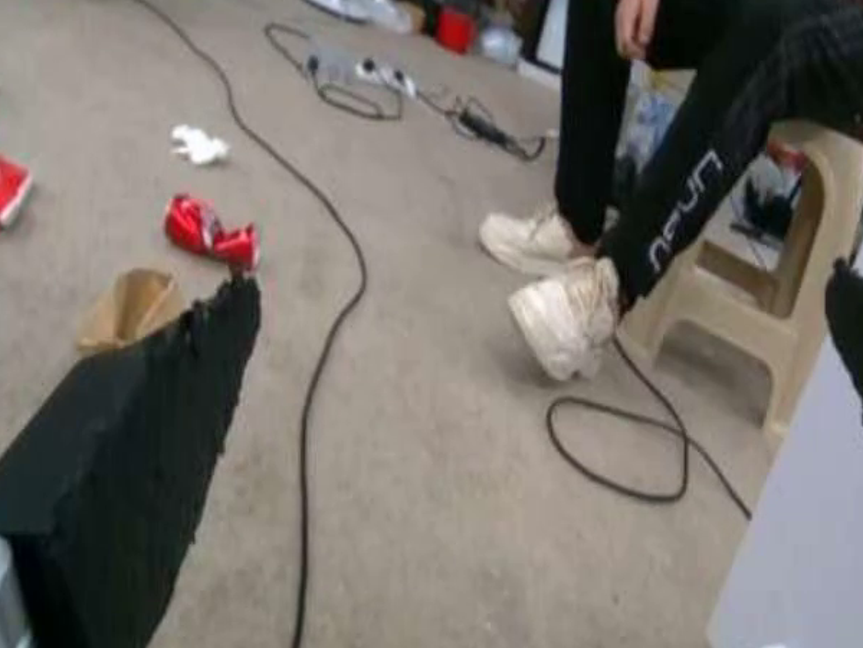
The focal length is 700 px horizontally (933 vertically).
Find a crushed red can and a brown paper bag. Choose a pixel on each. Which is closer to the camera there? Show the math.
Crushed red can: pixel (210, 229), depth ≈ 102.2 cm
Brown paper bag: pixel (128, 306), depth ≈ 76.9 cm
Comparison: 76.9 < 102.2
Answer: brown paper bag
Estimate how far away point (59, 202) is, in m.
1.008
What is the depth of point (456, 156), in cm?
204.7
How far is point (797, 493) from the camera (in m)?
0.658
